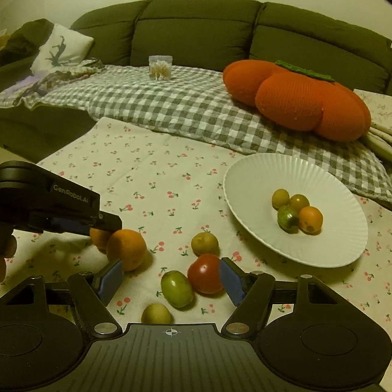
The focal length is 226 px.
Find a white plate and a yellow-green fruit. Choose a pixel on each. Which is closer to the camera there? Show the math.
White plate: pixel (256, 181), depth ≈ 30.6 cm
Yellow-green fruit: pixel (204, 243), depth ≈ 22.9 cm
Comparison: 22.9 < 30.6
Closer: yellow-green fruit
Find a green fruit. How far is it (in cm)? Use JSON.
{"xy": [176, 288], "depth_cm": 19.0}
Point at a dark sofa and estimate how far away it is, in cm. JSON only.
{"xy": [202, 33], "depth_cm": 73.1}
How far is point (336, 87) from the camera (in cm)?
31.6
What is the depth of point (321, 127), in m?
0.33
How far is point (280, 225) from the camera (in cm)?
26.2
